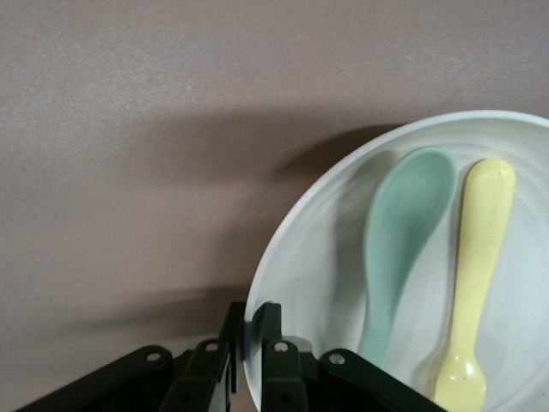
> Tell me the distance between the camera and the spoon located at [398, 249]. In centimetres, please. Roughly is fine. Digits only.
15
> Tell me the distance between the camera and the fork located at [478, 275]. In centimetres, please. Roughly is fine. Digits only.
17
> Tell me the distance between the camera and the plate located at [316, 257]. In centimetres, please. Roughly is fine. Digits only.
16
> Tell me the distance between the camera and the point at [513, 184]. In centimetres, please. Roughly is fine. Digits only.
16
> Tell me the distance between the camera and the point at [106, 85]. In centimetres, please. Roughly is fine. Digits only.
14
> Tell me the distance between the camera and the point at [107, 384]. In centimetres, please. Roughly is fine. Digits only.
10
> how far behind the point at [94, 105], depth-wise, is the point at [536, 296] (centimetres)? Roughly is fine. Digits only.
4
